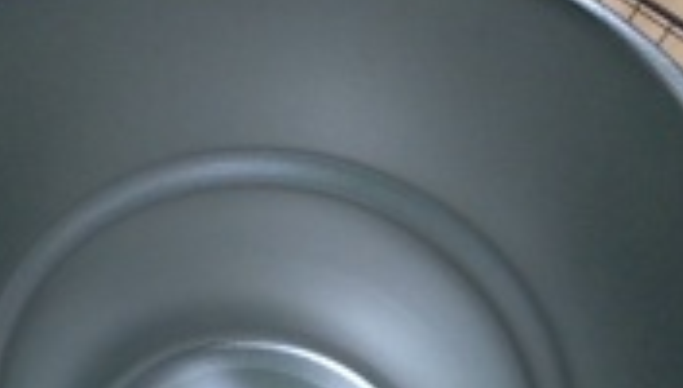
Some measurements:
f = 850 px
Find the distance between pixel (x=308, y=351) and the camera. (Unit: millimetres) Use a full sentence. Seen from the camera, pixel (x=308, y=351) lies at a depth of 128 millimetres.
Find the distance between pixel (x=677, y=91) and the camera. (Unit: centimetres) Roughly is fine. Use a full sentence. The estimated depth of pixel (x=677, y=91) from the camera is 9 centimetres.
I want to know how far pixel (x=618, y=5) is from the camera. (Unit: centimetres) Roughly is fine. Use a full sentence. Pixel (x=618, y=5) has a depth from the camera of 43 centimetres.
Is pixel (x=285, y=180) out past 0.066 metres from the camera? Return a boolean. True
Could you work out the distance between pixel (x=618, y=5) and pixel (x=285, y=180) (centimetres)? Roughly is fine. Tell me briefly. Straight-line distance, pixel (x=618, y=5) to pixel (x=285, y=180): 36 centimetres.
